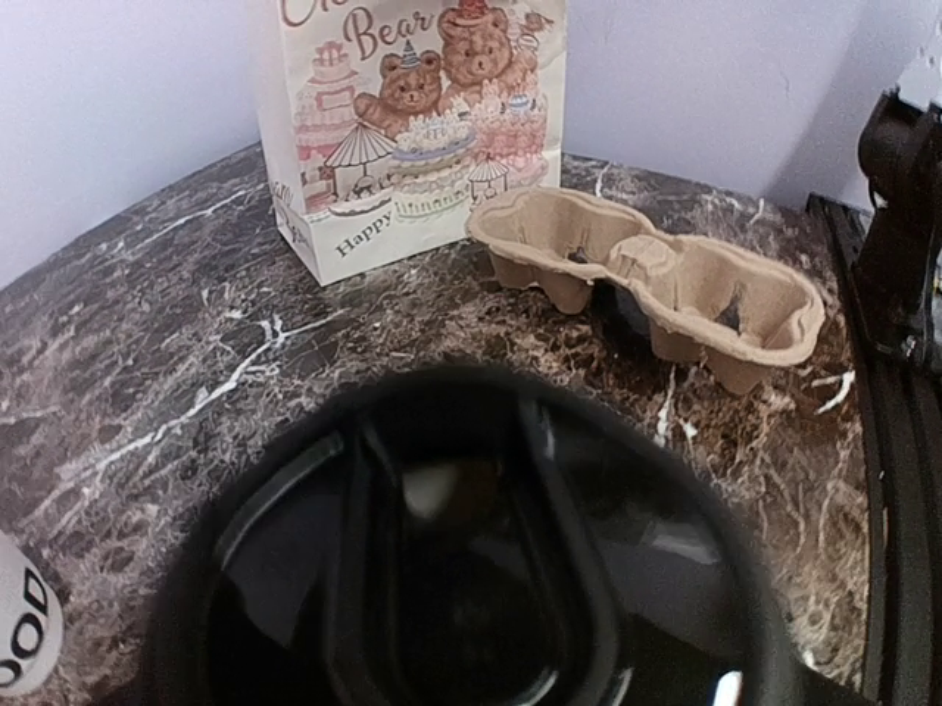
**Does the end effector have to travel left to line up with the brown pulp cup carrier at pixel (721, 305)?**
No

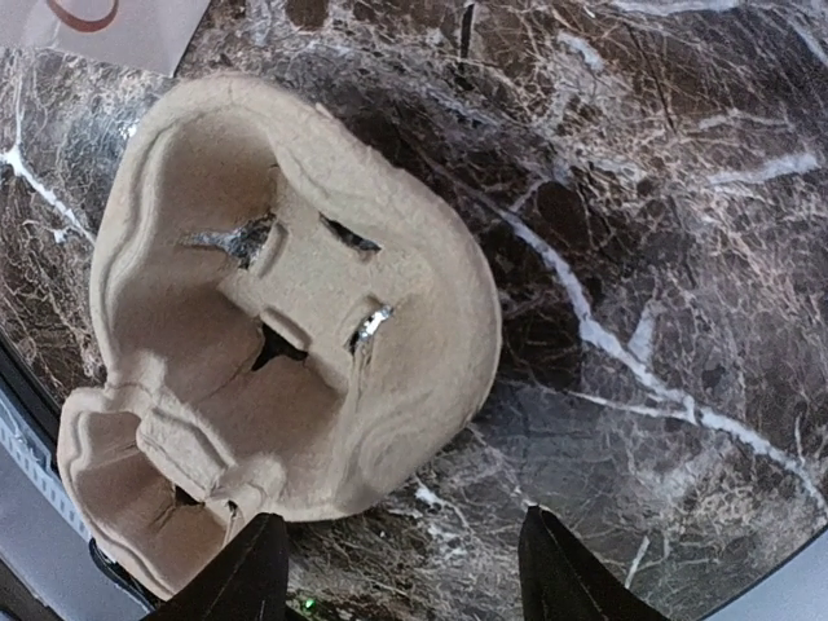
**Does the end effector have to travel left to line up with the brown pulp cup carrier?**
Yes

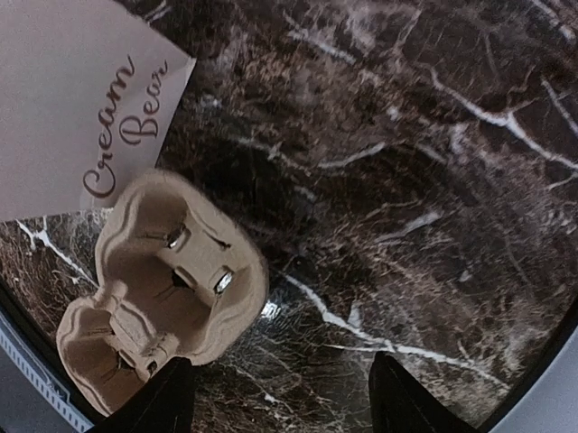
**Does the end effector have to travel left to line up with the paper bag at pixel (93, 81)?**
Yes

